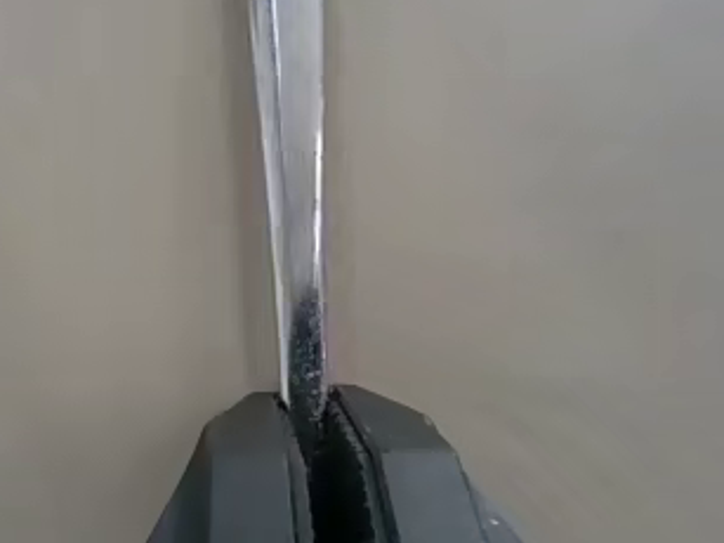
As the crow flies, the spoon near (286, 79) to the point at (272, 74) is 0.2 cm.
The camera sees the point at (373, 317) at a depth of 10.5 cm.
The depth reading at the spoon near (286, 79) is 11.6 cm.
